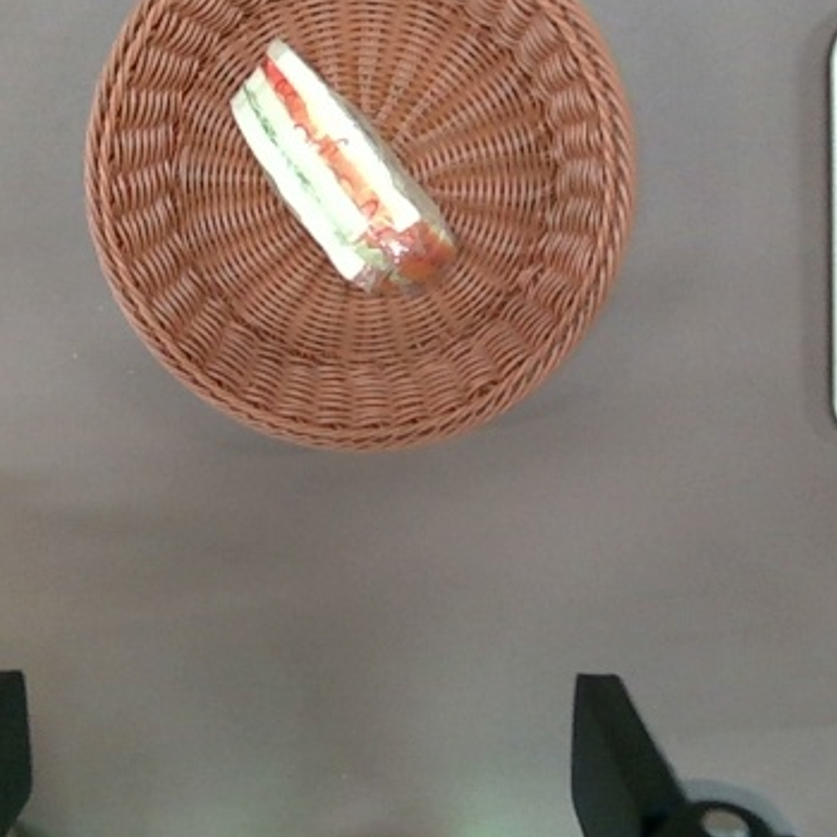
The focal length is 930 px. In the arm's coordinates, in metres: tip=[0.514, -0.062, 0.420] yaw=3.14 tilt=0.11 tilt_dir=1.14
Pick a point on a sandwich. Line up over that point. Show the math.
Sandwich: at (335, 178)
Going straight down, the gripper lands at: (384, 297)
Error right in the picture ~ -0.019 m
Error up in the picture ~ 0.074 m
Picture right, in the arm's axes = (cos(yaw), sin(yaw)) = (cos(3.14), sin(3.14)) = (-1.000, 0.002)
Picture up, in the arm's axes = (-sin(yaw), cos(yaw)) = (-0.002, -1.000)
Move = error right * picture right + error up * picture up = -0.019 * (-1.000, 0.002) + 0.074 * (-0.002, -1.000) = (0.019, -0.074) m
Goal = tip + move = (0.514, -0.062) + (0.019, -0.074) = (0.533, -0.136) m
Distance to move = sqrt(0.019**2 + (-0.074)**2) = 0.076 m
Already lined up (within 0.02 m)? 0.076 >= 0.02, so no
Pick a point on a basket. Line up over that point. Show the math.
Basket: at (182, 283)
Going straight down, the gripper lands at: (384, 297)
Error right in the picture ~ -0.117 m
Error up in the picture ~ 0.011 m
Picture right, in the arm's axes = (cos(yaw), sin(yaw)) = (cos(3.14), sin(3.14)) = (-1.000, 0.002)
Picture up, in the arm's axes = (-sin(yaw), cos(yaw)) = (-0.002, -1.000)
Move = error right * picture right + error up * picture up = -0.117 * (-1.000, 0.002) + 0.011 * (-0.002, -1.000) = (0.117, -0.011) m
Goal = tip + move = (0.514, -0.062) + (0.117, -0.011) = (0.631, -0.073) m
Distance to move = sqrt(0.117**2 + (-0.011)**2) = 0.118 m
Already lined up (within 0.02 m)? 0.118 >= 0.02, so no
